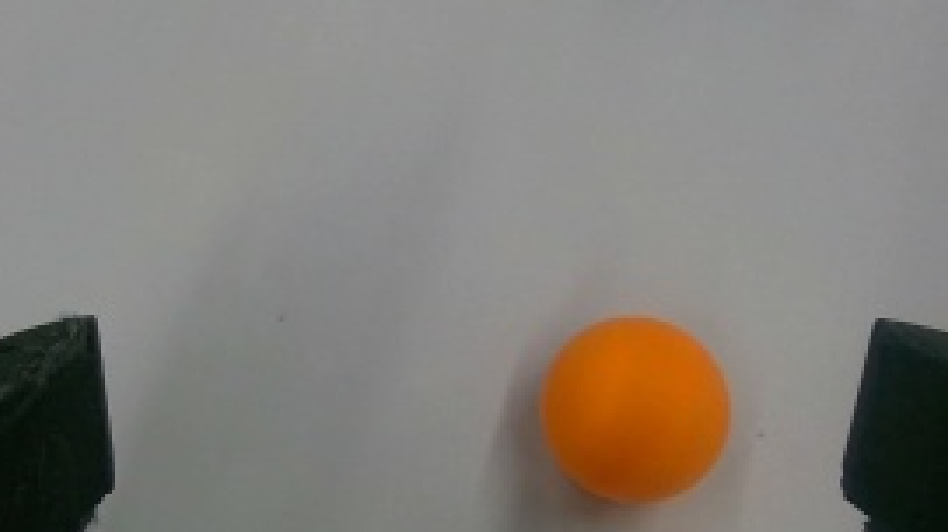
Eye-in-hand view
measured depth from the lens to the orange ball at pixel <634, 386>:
15.6 centimetres
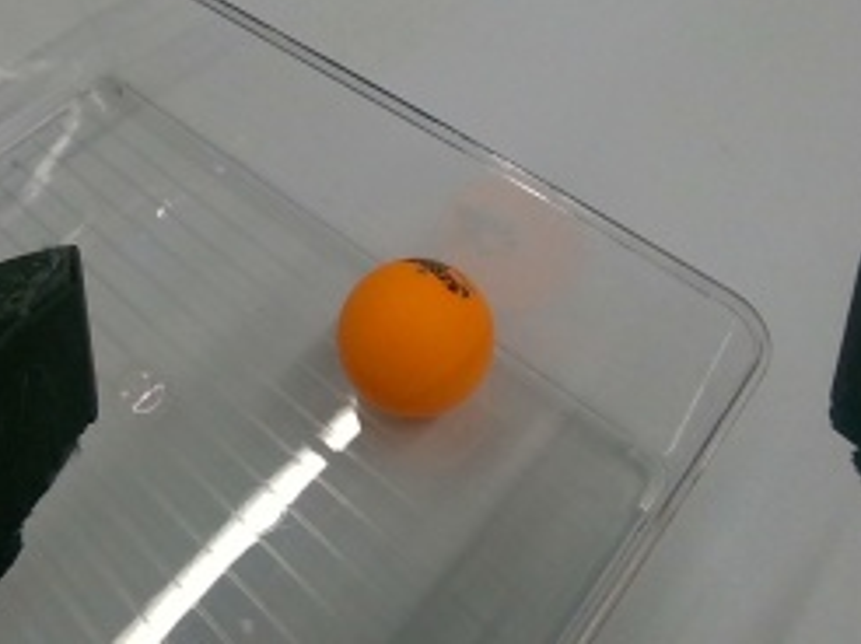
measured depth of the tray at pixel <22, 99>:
30.8 centimetres
